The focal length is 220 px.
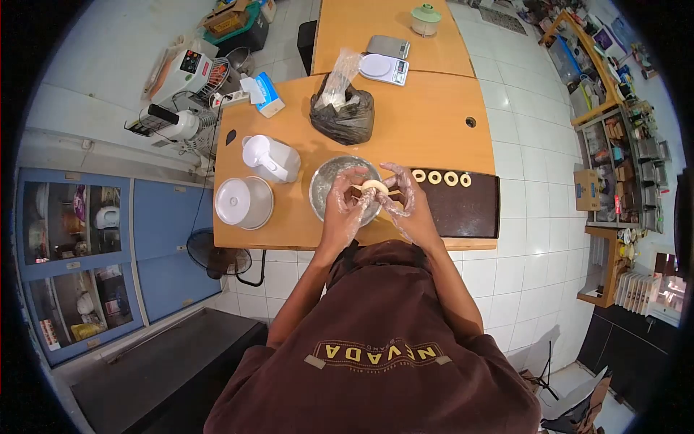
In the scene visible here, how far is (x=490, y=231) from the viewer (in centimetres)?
72.3

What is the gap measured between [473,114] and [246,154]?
2.812 ft

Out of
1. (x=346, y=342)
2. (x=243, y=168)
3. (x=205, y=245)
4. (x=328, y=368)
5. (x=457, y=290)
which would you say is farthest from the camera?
(x=205, y=245)

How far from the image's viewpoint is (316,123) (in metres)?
0.747

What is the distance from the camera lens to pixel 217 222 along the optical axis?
84.9 cm

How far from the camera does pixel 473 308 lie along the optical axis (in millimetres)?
373

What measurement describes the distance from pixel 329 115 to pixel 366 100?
13.7cm

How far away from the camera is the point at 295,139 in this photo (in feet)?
2.685

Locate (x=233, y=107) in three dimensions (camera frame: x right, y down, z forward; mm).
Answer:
(-532, -530, 798)

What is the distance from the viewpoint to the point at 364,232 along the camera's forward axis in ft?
2.620

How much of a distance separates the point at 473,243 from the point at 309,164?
0.684 m

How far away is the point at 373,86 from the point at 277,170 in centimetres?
50.3

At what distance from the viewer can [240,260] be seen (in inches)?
60.19

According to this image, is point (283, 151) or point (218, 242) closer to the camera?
point (283, 151)

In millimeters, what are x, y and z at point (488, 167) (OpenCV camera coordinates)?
(522, -221, 714)

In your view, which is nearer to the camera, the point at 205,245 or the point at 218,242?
the point at 218,242

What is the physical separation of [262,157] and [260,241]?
37.5 cm

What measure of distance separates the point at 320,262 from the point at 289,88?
79.1cm

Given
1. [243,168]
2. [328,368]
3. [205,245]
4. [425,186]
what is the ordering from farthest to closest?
[205,245], [243,168], [425,186], [328,368]

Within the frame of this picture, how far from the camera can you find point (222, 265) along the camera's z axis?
1368 mm

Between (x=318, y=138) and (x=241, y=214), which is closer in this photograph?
(x=241, y=214)

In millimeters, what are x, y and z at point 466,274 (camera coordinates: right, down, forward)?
(826, 353, 1421)

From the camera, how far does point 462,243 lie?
742 millimetres
